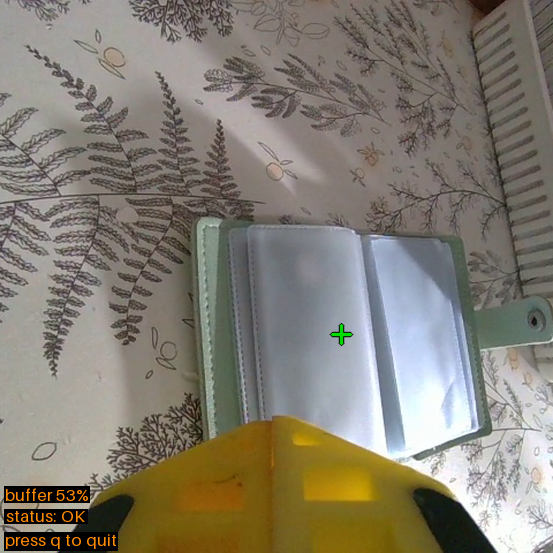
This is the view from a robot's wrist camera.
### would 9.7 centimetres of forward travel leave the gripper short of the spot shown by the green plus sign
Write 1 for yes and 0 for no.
0

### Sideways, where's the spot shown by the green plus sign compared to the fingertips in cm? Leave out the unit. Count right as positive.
+3

